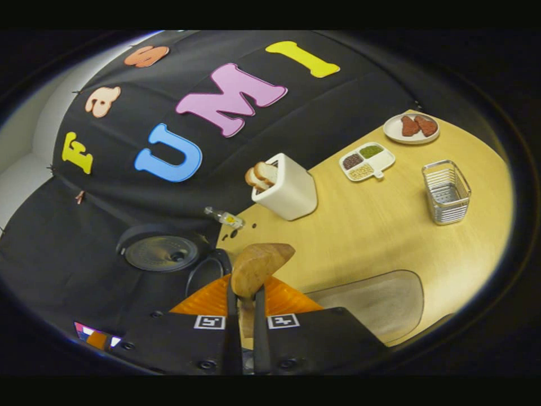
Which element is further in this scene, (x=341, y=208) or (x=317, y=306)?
(x=341, y=208)

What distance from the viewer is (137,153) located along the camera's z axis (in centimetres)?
59.0

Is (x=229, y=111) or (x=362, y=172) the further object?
(x=229, y=111)

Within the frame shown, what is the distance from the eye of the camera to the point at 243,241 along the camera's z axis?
68.0cm

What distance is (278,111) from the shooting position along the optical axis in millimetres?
548

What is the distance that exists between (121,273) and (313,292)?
1175 mm

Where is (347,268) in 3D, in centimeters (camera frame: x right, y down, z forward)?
(17.4, 15.2, 31.1)

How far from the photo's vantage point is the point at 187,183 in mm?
772

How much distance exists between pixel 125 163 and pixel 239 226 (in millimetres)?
712

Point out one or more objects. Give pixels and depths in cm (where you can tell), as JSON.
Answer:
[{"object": "wooden spoon", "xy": [257, 263], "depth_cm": 11.1}, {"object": "grey oval mat", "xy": [375, 301]}, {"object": "chopstick holder", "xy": [289, 190], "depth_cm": 44.8}, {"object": "wooden table", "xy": [378, 243], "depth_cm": 29.3}, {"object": "wire basket", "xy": [445, 191]}]

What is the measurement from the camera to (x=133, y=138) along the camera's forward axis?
1.729 ft

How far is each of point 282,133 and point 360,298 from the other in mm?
650

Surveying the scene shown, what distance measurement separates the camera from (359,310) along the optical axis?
0.21 metres

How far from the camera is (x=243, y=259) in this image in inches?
4.46

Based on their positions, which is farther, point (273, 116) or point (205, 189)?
point (205, 189)

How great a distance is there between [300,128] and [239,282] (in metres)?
0.66

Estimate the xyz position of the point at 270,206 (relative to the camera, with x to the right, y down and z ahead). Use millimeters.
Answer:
(1, 11, 482)

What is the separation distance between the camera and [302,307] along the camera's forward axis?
3.29 inches
